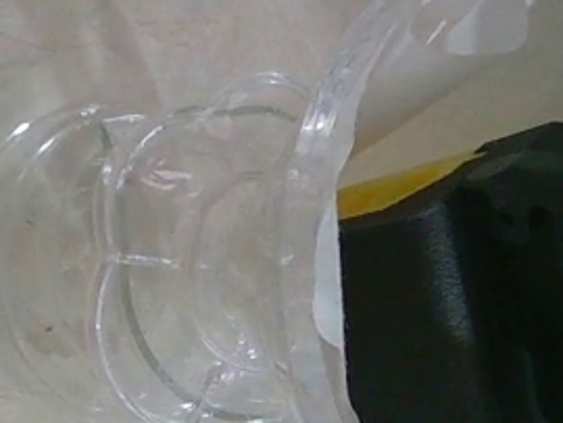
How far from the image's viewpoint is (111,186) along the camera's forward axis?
0.932 ft

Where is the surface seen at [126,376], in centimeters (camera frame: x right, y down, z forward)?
(-5.4, 5.7, 28.4)

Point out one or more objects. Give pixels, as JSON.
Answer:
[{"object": "clear dripper", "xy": [138, 276]}]

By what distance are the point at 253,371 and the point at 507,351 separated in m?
0.192

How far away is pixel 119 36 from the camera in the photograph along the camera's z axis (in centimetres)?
28.9

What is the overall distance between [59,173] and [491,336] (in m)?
0.179

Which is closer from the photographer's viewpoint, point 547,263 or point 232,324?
point 547,263

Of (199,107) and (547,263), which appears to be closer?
(547,263)

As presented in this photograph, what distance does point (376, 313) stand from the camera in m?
0.141

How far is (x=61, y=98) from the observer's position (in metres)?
0.274

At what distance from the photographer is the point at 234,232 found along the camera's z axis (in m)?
0.316

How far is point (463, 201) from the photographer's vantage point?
0.128 meters

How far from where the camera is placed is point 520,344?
134 millimetres

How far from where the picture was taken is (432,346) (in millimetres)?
135

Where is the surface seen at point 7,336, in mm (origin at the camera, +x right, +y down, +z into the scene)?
(-89, 41, 258)

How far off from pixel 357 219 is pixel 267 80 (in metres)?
0.197

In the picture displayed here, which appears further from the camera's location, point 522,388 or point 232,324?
point 232,324

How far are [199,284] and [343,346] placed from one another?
0.159m
